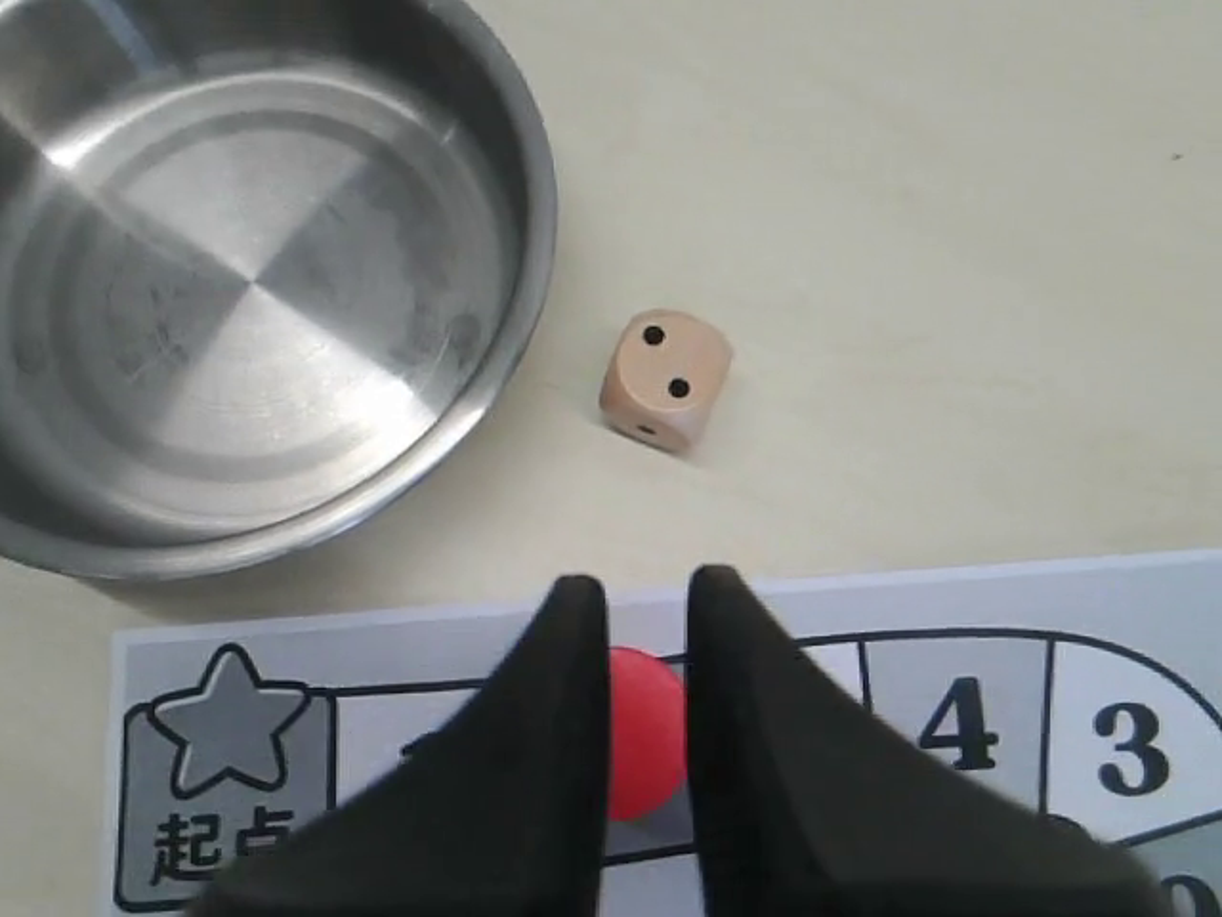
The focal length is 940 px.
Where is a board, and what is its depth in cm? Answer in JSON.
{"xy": [1062, 682], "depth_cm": 25.2}
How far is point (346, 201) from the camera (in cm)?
28.5
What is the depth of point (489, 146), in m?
0.264
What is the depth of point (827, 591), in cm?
25.8
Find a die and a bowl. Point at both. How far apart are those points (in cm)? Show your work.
Die: at (669, 371), depth ≈ 24.4 cm
Bowl: at (277, 209), depth ≈ 28.4 cm
Gap across the image ≈ 12.6 cm
Depth gap = 28.4 - 24.4 = 4.0 cm
Straight-line distance = sqrt(gap across the image^2 + depth gap^2) = sqrt(12.6^2 + 4.0^2) = 13.2 cm
